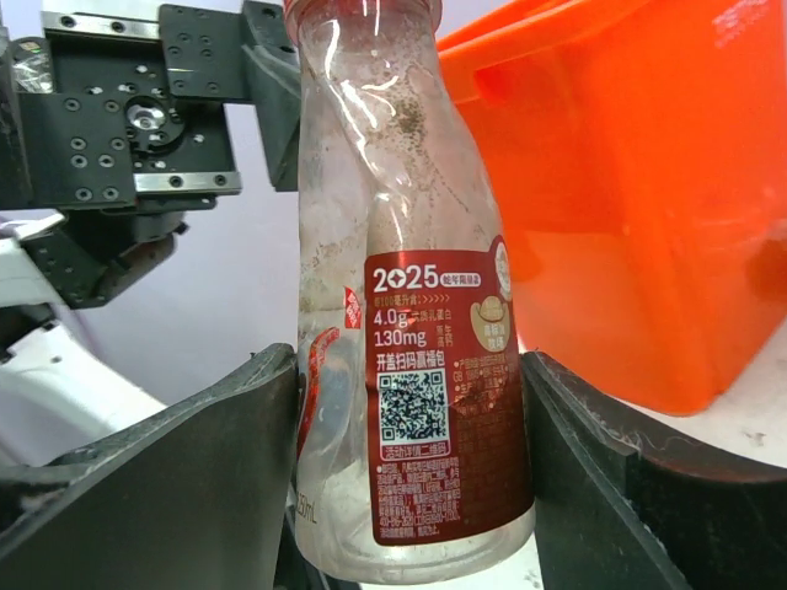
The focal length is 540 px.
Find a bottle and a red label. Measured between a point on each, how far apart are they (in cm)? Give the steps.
Bottle: at (411, 482), depth ≈ 9.6 cm
Red label: at (451, 491), depth ≈ 9.6 cm
Offset across the image ≈ 0.8 cm
Depth offset = 9.6 − 9.6 = 0.0 cm
Straight-line distance = √(offset across the image² + depth offset²) = √(0.8² + 0.0²) = 0.8 cm
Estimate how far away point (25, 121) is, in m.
0.215
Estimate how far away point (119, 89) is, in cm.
24.3
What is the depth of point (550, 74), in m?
0.357
